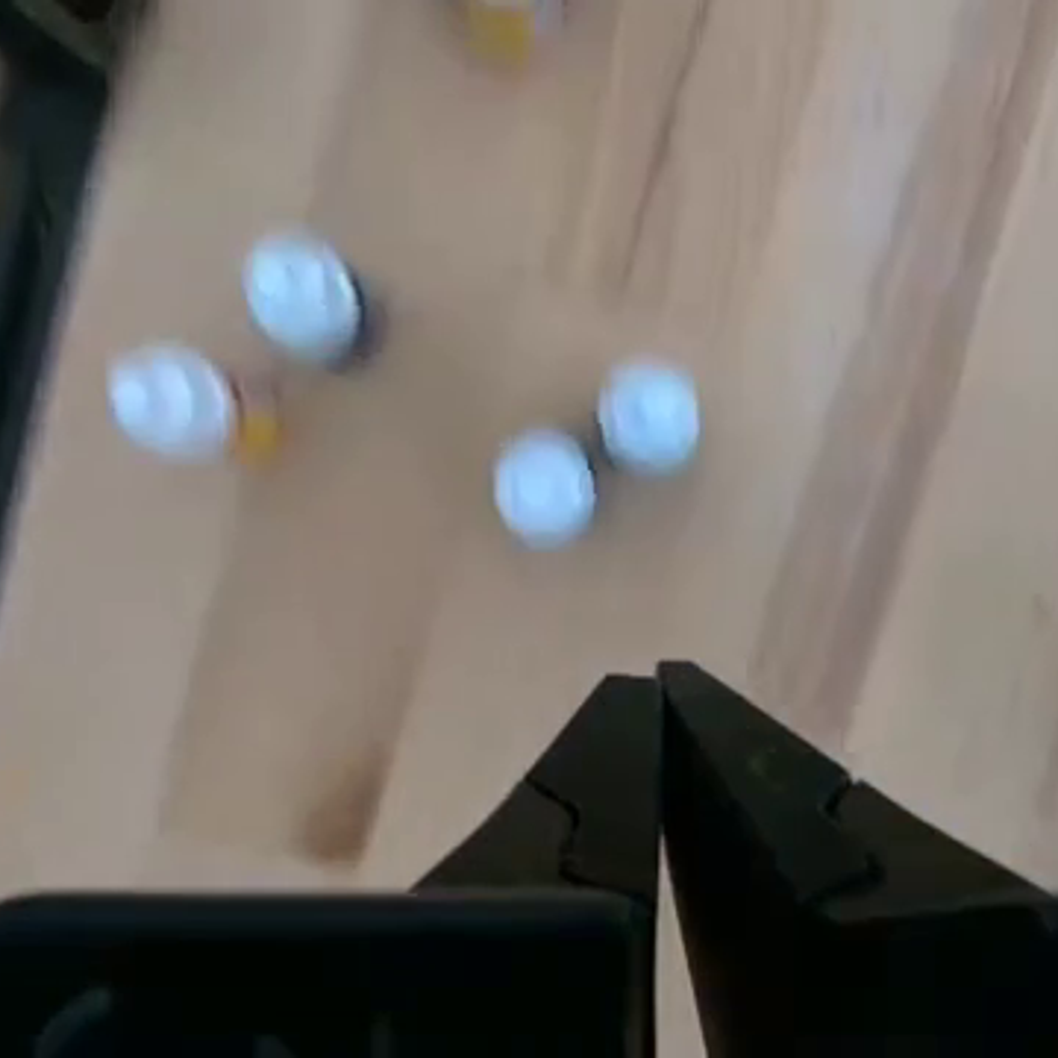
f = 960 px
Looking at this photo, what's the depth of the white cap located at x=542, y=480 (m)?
0.158 meters
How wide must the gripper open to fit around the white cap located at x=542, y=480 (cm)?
1.7 centimeters
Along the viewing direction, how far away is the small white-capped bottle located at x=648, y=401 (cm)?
15.7 centimeters
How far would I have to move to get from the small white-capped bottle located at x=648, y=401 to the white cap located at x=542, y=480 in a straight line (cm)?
2.2 centimeters
